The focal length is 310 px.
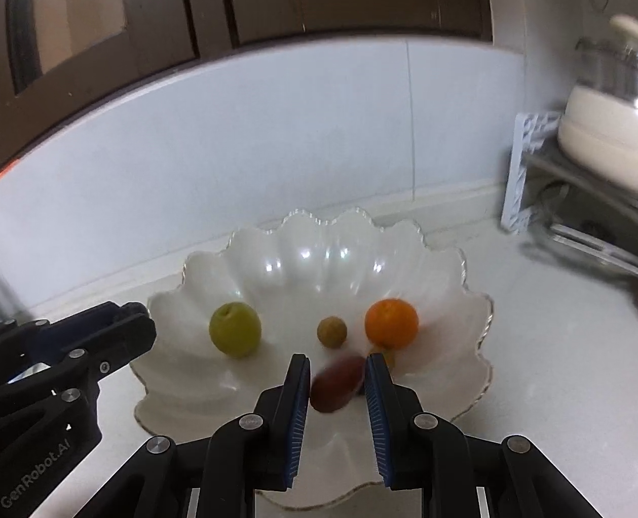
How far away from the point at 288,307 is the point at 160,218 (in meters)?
0.174

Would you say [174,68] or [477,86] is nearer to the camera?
[174,68]

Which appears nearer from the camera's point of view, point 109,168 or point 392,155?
point 109,168

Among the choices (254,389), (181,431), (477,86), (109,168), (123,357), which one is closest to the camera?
(123,357)

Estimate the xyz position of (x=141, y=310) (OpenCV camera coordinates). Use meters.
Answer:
(-0.090, 0.024, 0.138)

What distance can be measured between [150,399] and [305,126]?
285mm

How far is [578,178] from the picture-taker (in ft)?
0.733

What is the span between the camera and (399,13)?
0.968 feet

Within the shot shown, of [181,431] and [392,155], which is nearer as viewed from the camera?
[181,431]

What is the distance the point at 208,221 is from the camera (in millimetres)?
334

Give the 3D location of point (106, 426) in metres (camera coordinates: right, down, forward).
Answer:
(-0.219, 0.163, 0.228)

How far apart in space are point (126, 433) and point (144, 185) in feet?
0.827

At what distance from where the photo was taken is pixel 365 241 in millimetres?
317

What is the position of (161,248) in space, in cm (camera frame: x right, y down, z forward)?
(-18.6, -1.5, 33.6)

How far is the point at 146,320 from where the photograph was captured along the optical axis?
0.132 m

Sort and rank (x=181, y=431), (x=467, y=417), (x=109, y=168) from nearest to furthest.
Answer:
(x=181, y=431) < (x=467, y=417) < (x=109, y=168)

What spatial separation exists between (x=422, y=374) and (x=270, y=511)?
155 millimetres

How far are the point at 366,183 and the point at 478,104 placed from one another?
0.594ft

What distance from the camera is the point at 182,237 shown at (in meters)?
0.336

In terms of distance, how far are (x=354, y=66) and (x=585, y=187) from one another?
0.859 feet

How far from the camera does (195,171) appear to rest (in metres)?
0.299

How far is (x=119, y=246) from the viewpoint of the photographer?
318 millimetres

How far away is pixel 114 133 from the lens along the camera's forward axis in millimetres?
249
